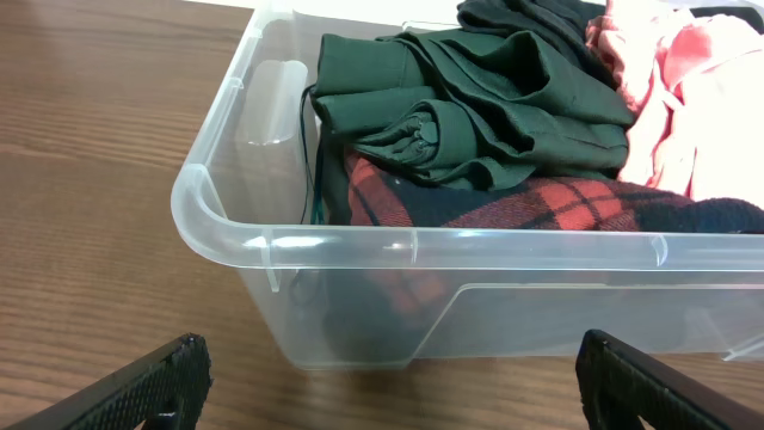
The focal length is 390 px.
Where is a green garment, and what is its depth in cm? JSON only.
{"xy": [516, 115], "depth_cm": 15.6}
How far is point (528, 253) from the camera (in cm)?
12.2
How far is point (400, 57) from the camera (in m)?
0.190
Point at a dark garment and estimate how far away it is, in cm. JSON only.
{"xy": [550, 203], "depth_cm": 15.0}
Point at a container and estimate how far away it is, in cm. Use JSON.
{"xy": [377, 298], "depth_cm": 15.6}
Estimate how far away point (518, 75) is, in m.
0.178
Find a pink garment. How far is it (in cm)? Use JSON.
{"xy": [683, 60], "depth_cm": 18.3}
